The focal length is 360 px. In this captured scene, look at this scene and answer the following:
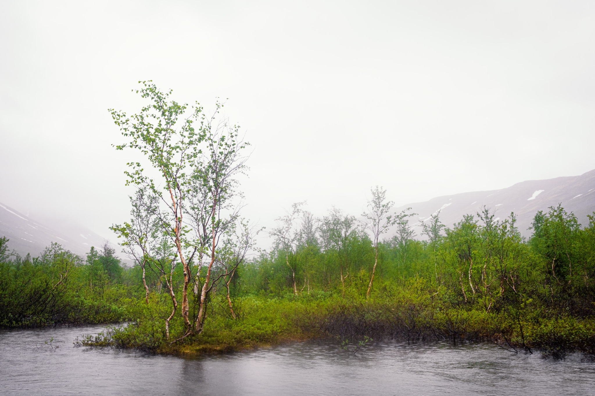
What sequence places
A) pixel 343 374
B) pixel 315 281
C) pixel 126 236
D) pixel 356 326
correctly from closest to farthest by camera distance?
pixel 343 374, pixel 126 236, pixel 356 326, pixel 315 281

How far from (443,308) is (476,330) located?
3197 mm

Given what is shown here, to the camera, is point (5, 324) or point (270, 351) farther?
point (5, 324)

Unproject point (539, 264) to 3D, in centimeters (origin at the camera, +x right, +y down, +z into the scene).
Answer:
(2689, 738, 3994)

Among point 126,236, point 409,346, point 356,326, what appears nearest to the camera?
point 126,236

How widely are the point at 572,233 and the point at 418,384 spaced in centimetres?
3616

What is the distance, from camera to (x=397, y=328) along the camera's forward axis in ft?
108

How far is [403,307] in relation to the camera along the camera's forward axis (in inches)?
1292

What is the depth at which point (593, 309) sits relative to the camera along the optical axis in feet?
97.2

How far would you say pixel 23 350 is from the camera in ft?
83.0

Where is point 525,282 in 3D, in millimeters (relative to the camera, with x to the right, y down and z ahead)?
(23240, 8599, 36625)

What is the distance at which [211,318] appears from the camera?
28938 millimetres

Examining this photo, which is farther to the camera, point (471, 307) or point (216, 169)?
point (471, 307)

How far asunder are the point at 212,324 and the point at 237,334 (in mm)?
2088

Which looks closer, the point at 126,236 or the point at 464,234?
the point at 126,236

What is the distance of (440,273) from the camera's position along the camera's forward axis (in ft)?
141

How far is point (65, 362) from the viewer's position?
22.0 meters

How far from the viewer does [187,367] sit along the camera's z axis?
21172 mm

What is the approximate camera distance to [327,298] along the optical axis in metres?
41.2

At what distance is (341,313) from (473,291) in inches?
518

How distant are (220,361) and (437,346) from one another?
54.7ft

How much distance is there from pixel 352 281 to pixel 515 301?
18.6 m

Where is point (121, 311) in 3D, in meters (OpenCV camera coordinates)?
(-21.82, 14.07, 44.59)
